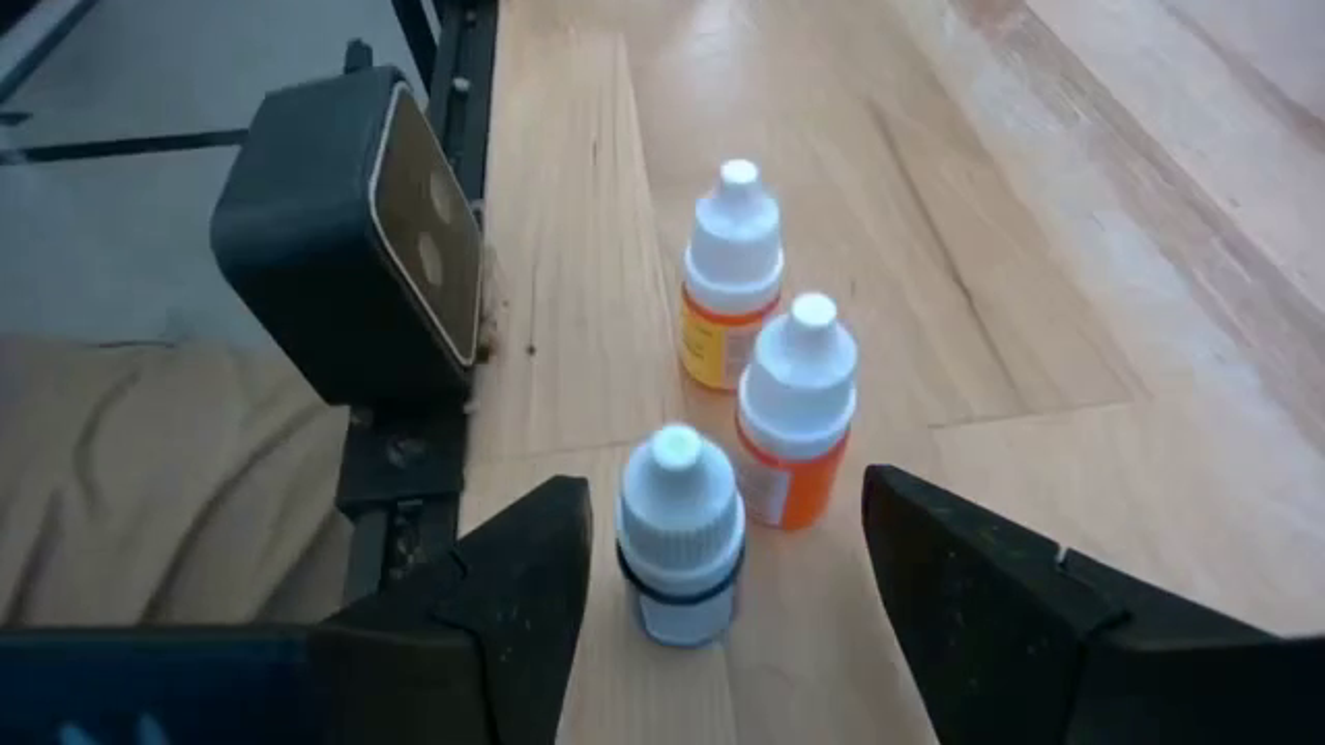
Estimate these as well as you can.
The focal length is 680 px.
The Euclidean distance from the white cap located at (733, 255) to the white-capped bottle located at (678, 503) measures 2 in.
The overall length of the white cap located at (733, 255) works out to 1 in.
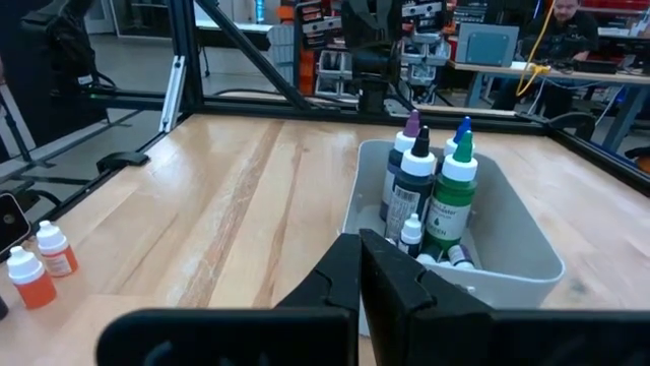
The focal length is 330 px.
The Euclidean distance from the purple-tipped bottle located at (404, 137) to the green-tipped bottle located at (454, 189) measures 3 in.
The overall length of the green-tipped bottle located at (454, 189) works out to 4 in.
